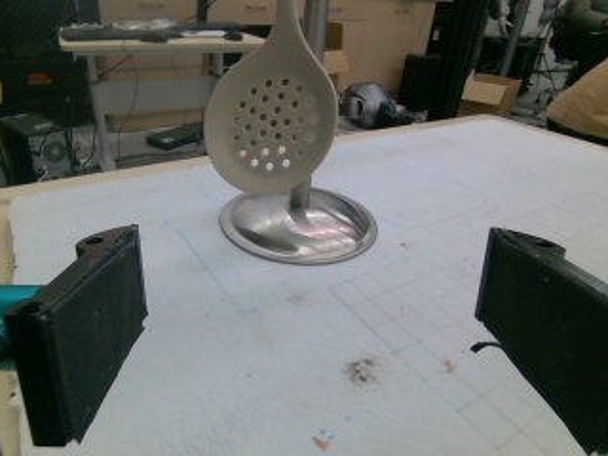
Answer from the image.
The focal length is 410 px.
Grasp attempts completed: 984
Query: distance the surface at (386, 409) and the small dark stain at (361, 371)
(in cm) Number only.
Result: 2.7
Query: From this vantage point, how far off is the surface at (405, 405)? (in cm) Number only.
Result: 23.2
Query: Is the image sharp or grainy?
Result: The image looks somewhat grainy and soft.
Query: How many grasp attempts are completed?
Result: 984 grasp attempts have been completed.
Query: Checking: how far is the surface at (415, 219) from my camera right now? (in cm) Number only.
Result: 42.2
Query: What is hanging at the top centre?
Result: It is a beige slotted spoon with round holes.
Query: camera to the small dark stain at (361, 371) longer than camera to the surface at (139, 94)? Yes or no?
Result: No.
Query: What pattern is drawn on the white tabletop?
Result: Faint grid lines are drawn on it.
